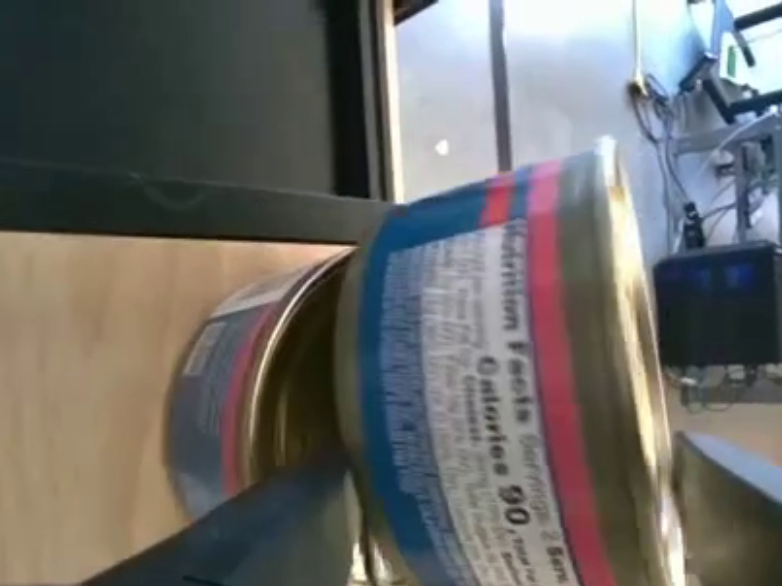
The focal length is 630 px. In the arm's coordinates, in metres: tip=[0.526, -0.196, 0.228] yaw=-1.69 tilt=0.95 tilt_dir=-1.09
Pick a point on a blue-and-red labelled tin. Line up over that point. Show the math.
Blue-and-red labelled tin: at (503, 390)
Where the gripper would land: (523, 457)
Offset right in the image ≈ -0.015 m
Offset up in the image ≈ 0.010 m
Image right, in the arm's axes = (cos(yaw), sin(yaw)) = (cos(-1.69), sin(-1.69)) = (-0.119, -0.993)
Image up, in the arm's axes = (-sin(yaw), cos(yaw)) = (0.993, -0.119)
Move = offset right × image right + offset up × image up = -0.015 × (-0.119, -0.993) + 0.010 × (0.993, -0.119) = (0.012, 0.014) m
Target = tip + move = (0.526, -0.196) + (0.012, 0.014) = (0.538, -0.182) m
Length of the move = √(0.012² + 0.014²) = 0.018 m
Lined up to begin with (within 0.02 m)? 0.018 < 0.02, so yes
